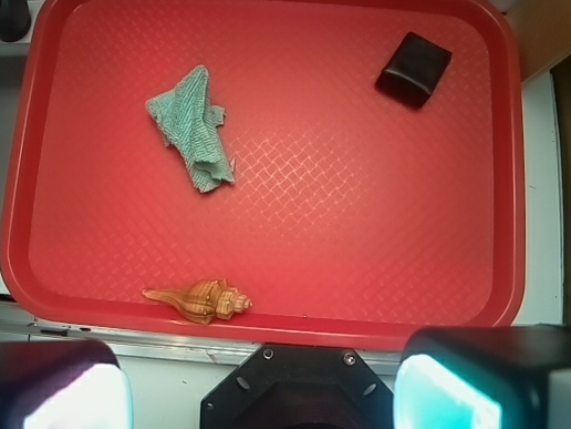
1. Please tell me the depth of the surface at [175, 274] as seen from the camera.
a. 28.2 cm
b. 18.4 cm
a
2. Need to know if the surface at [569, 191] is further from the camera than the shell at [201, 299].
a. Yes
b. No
a
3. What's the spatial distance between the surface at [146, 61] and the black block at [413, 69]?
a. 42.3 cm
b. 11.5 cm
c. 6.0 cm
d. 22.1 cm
d
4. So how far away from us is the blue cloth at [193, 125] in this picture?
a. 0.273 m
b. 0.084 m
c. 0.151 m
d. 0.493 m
a
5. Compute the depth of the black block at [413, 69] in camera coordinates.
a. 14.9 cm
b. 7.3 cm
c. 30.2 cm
c
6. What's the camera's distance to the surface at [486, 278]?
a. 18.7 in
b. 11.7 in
b
